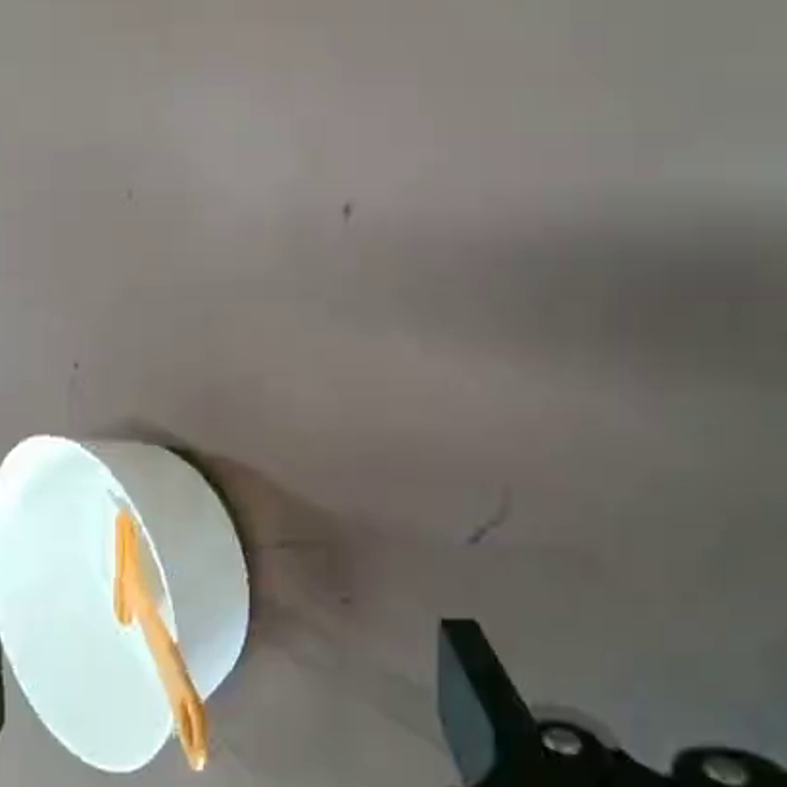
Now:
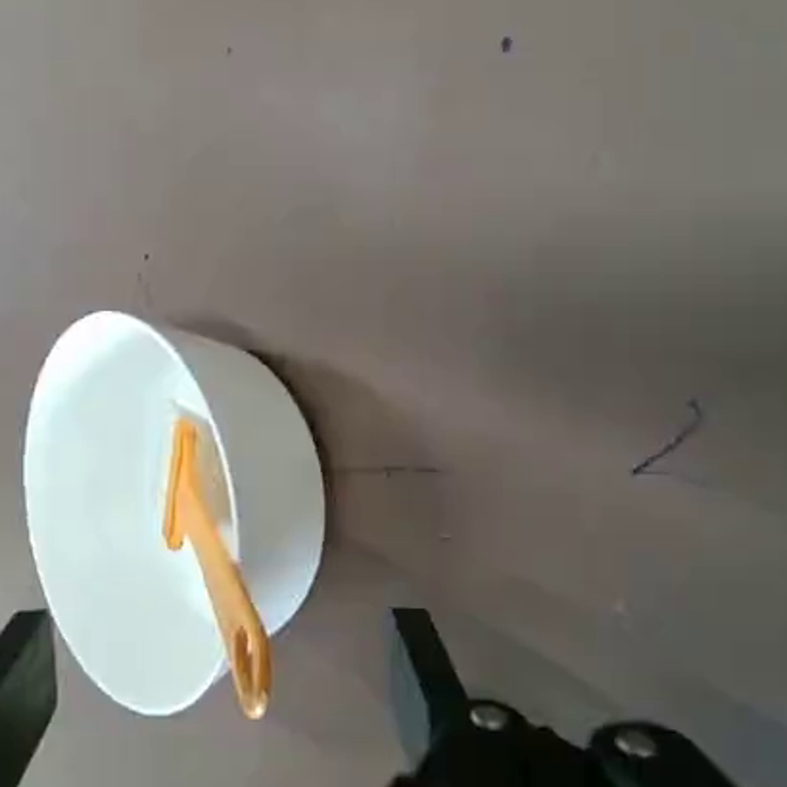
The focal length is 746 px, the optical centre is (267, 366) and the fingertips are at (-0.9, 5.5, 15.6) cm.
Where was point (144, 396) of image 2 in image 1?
[85, 499]
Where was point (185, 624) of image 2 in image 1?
[139, 693]
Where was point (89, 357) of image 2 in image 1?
[32, 474]
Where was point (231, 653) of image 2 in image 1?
[177, 718]
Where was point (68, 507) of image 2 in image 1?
[27, 595]
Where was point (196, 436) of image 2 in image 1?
[133, 531]
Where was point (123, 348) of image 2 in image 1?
[62, 465]
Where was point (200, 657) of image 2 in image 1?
[152, 722]
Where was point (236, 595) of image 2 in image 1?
[176, 669]
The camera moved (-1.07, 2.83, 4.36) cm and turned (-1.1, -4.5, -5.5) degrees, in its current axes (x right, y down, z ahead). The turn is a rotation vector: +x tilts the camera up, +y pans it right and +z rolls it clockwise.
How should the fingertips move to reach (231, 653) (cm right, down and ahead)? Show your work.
Match in image 1: (177, 718)
Lens distortion: small
Without the rotation = (177, 718) rotated by (1.1, 4.5, 5.5) degrees = (204, 691)
Disparity in y = 691 − 653 = 38 px
Pixels from centre = 691 − 366 = 325 px
Depth = (focal length × move down − pixels from centre × move ahead) ÷ disparity = (746 × 2.83 − 325 × 4.36) ÷ 38 = (2111.18 − 1417) ÷ 38 = 694.18 ÷ 38 = 18.3 cm
Right of the camera = (x − centre x) × depth ÷ focal length = (231 − 267) × 18.3 ÷ 746 = -0.9 cm
Down from the camera = (y − centre y) × depth ÷ focal length = (653 − 366) × 18.3 ÷ 746 = 7.0 cm
From the fingertips = (right, down, depth) − fingertips = (-0.9, 7.0, 18.3) − (-0.9, 5.5, 15.6) = (0.0, 1.5, 2.7) cm
Between the fingers? no
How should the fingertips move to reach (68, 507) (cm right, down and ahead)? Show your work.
Match in image 1: (27, 595)
Lens distortion: small
Without the rotation = (27, 595) rotated by (1.1, 4.5, 5.5) degrees = (72, 554)
Disparity in y = 554 − 507 = 47 px
Pixels from centre = 554 − 366 = 188 px
Depth = (focal length × move down − pixels from centre × move ahead) ÷ disparity = (746 × 2.83 − 188 × 4.36) ÷ 47 = (2111.18 − 819.68) ÷ 47 = 1291.5 ÷ 47 = 27.5 cm
Right of the camera = (x − centre x) × depth ÷ focal length = (68 − 267) × 27.5 ÷ 746 = -7.3 cm
Down from the camera = (y − centre y) × depth ÷ focal length = (507 − 366) × 27.5 ÷ 746 = 5.2 cm
From the fingertips = (right, down, depth) − fingertips = (-7.3, 5.2, 27.5) − (-0.9, 5.5, 15.6) = (-6.4, -0.3, 11.9) cm
Between the fingers? no
